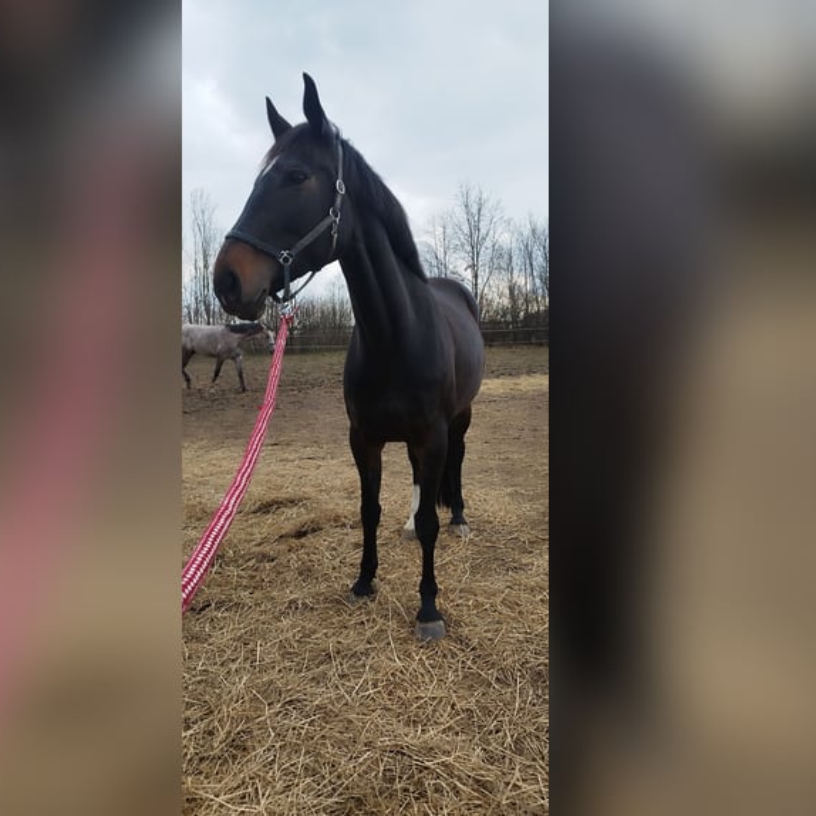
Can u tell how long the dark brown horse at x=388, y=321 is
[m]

2.31 m

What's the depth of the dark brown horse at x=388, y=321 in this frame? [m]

2.54 m

